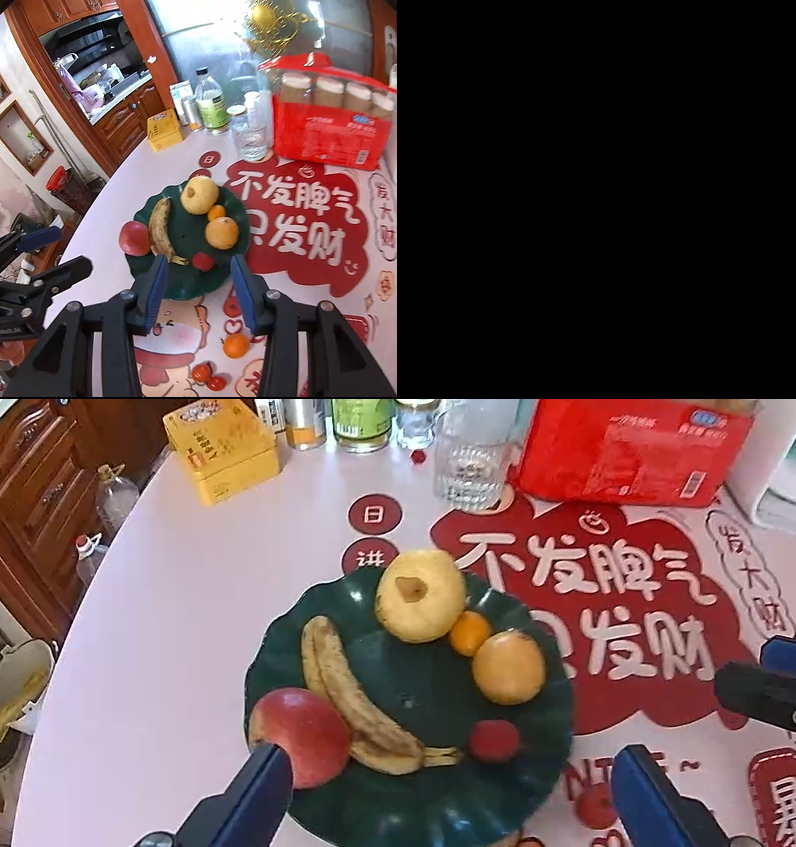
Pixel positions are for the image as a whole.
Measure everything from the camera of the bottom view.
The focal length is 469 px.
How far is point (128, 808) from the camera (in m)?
0.276
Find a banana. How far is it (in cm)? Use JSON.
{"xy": [357, 702], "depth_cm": 30.9}
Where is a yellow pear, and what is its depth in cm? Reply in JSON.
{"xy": [420, 595], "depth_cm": 34.1}
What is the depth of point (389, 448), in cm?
54.6
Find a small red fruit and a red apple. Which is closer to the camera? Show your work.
Small red fruit: at (495, 740), depth ≈ 30.9 cm
Red apple: at (301, 735), depth ≈ 25.9 cm
Comparison: 25.9 < 30.9
Closer: red apple
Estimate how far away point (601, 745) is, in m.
0.347
